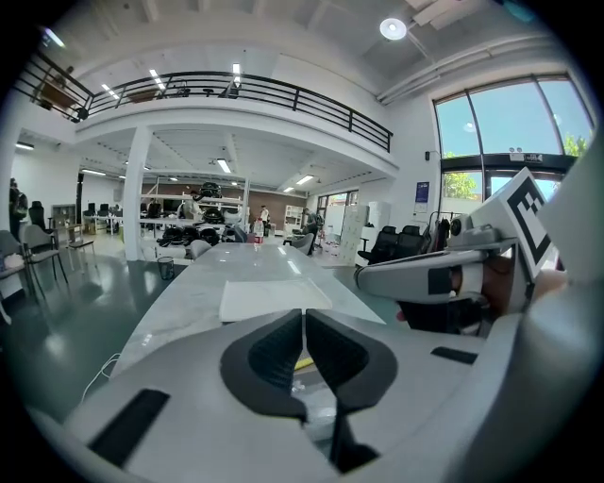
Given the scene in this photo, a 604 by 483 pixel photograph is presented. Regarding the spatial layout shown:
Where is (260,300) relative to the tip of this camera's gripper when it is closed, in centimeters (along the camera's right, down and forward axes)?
(-10.4, 8.6, 20.0)

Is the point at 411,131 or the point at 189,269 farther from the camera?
the point at 411,131

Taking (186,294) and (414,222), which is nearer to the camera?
(186,294)

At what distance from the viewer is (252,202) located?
485.7cm

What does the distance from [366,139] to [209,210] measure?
3.665 meters

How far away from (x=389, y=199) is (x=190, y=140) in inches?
198.90

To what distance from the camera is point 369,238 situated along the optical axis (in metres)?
3.235

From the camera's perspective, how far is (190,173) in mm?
1913

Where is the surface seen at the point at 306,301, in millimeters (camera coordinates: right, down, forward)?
(13, 148, 329)

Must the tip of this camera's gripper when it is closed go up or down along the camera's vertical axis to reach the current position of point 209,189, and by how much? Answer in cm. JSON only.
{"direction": "up", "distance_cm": 87.4}

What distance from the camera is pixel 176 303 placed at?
0.310 m

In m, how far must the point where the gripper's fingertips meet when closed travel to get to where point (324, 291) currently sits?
0.455

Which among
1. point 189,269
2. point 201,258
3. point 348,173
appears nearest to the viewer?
point 189,269

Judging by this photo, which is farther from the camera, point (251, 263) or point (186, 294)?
point (251, 263)

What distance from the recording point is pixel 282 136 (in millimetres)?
2110

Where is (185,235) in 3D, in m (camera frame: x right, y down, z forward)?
(-1.967, -0.092, 2.029)

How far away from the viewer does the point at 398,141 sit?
8.928 ft

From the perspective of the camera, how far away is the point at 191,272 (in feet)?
1.663

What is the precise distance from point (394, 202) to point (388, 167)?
851 mm

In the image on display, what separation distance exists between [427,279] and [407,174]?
3.811 meters

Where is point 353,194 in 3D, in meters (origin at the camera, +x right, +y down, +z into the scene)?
(1.742, -1.536, 4.448)

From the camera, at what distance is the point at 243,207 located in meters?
2.200

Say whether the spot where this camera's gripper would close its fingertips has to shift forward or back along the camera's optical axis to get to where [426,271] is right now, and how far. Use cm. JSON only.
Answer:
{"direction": "back", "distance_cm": 3.2}

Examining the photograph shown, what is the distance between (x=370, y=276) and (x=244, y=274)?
0.577 m

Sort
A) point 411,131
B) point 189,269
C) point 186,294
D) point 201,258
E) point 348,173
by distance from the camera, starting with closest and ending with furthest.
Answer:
point 186,294, point 189,269, point 201,258, point 411,131, point 348,173

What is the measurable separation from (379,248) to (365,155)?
1.971 m

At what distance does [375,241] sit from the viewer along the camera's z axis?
308.6 cm
